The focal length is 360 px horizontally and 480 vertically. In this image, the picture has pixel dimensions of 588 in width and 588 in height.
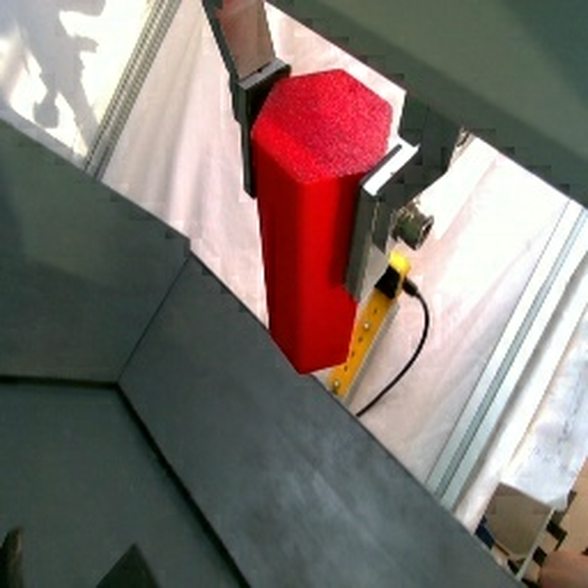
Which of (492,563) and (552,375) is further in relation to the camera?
(552,375)

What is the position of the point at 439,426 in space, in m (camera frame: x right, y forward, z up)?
(0.218, 0.511, -0.139)

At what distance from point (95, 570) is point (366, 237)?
291mm

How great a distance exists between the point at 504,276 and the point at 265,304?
0.386 m

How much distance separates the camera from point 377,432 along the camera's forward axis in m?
0.543

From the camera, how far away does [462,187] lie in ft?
1.875

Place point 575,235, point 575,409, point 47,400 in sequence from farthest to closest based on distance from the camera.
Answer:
point 575,235 > point 575,409 > point 47,400

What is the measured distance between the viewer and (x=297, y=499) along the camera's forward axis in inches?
15.90

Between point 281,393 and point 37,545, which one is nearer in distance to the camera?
point 37,545

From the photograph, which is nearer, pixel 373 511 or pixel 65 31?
pixel 373 511

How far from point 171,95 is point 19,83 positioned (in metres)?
0.308

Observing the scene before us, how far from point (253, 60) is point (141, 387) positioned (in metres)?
0.414

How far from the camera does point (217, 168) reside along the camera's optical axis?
0.801m

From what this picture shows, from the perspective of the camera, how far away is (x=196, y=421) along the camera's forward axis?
17.66 inches

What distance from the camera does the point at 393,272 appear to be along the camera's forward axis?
49.8 centimetres

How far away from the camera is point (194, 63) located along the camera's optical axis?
89.1cm

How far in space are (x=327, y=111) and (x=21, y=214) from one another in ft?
1.314

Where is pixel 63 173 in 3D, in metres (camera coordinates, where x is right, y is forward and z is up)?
(-0.274, 0.437, 0.113)

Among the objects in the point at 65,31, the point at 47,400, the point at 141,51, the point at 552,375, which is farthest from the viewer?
the point at 141,51

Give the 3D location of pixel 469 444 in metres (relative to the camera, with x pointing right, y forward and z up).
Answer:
(0.239, 0.467, -0.145)

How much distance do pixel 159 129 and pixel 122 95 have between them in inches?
4.25

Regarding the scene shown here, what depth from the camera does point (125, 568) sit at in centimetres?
25.7

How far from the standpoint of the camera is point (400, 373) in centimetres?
52.8
